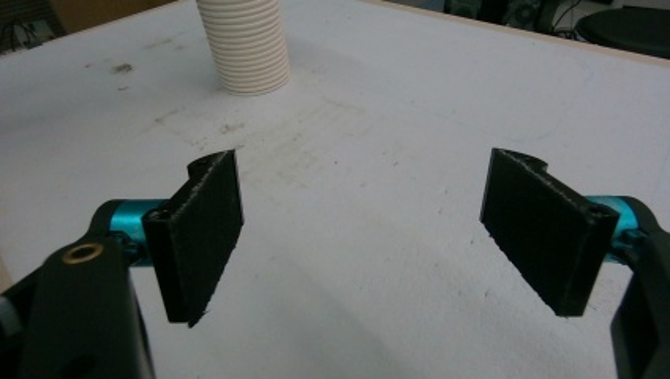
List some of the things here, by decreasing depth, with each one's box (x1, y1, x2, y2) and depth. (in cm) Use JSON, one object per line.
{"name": "black round stool", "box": [575, 8, 670, 58], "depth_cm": 87.3}
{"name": "white ribbed paper cup", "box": [196, 0, 289, 96], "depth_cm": 30.3}

